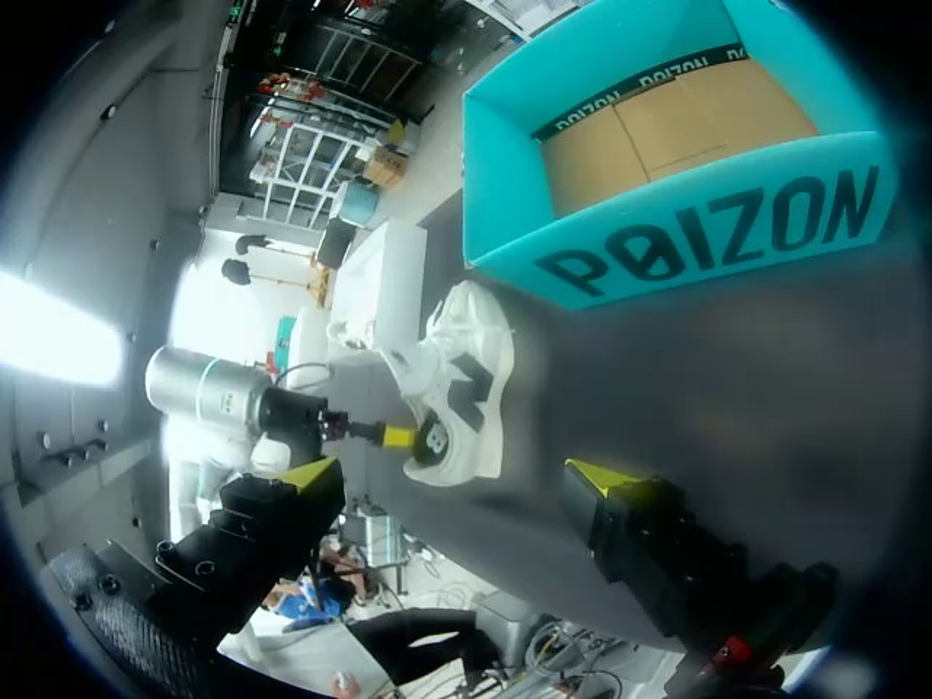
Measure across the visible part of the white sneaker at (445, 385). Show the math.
Physical size: about 14.2 cm
Edge pixels: (402, 394), (510, 373)
Apparent size = sqrt((510 - 402)^2 + (394 - 373)^2) = 110 px
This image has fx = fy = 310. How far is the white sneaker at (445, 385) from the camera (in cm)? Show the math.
Depth = focal length * physical size / apparent size = 310 * 14.2 / 110 = 40.0 cm
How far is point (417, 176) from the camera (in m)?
2.629
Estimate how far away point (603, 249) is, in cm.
19.5
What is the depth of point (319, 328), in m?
1.212
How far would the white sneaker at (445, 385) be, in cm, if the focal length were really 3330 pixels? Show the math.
Depth = focal length * physical size / apparent size = 3330 * 14.2 / 110 = 429.9 cm
